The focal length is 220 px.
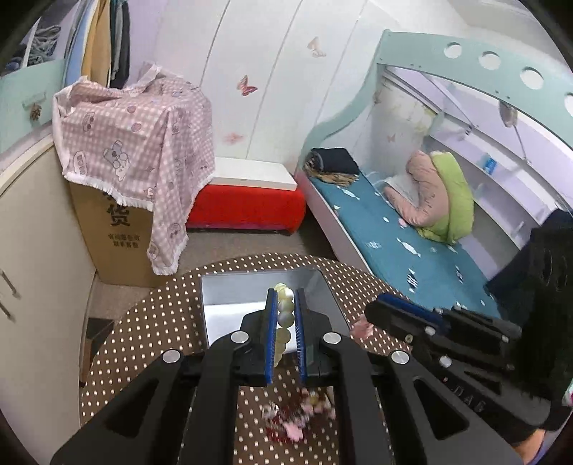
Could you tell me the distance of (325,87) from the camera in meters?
1.208

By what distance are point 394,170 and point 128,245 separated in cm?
209.3

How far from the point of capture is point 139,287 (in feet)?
3.057

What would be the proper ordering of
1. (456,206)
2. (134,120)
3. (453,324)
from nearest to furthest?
(453,324), (134,120), (456,206)

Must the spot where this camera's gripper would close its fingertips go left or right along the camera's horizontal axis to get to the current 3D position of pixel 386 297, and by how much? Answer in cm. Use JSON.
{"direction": "right", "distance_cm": 7.3}

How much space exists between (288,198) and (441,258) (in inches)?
41.22

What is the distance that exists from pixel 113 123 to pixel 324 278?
0.696 meters

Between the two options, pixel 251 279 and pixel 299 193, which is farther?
pixel 299 193

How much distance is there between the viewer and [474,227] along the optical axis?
129.6cm

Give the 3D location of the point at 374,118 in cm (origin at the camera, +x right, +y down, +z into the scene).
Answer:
(67.4, -94.3, 144.0)

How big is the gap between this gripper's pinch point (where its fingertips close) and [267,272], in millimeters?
114

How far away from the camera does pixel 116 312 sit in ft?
2.563

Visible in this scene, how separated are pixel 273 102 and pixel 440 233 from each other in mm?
1412

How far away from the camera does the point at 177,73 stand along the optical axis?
0.888 meters

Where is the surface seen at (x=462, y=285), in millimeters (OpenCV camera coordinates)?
(1055, 274, 1005)

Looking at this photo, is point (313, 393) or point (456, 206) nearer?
point (313, 393)

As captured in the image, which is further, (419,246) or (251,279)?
(419,246)

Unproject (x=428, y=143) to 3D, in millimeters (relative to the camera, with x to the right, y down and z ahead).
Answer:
(1328, -907, 1630)

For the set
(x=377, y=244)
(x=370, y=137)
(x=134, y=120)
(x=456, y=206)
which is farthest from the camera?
(x=370, y=137)

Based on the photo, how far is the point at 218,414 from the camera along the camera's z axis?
0.141 feet

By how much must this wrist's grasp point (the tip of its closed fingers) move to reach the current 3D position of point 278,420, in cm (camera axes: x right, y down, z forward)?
(-1.0, 15.4, 4.4)

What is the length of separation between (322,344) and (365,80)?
171.1 cm

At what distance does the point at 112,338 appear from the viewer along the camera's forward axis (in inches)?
6.96

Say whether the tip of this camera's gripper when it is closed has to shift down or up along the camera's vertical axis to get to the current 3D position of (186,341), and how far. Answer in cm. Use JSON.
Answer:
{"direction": "down", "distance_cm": 8.1}

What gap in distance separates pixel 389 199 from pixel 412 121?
0.806 m

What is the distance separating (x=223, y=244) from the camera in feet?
4.347

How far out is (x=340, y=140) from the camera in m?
1.517
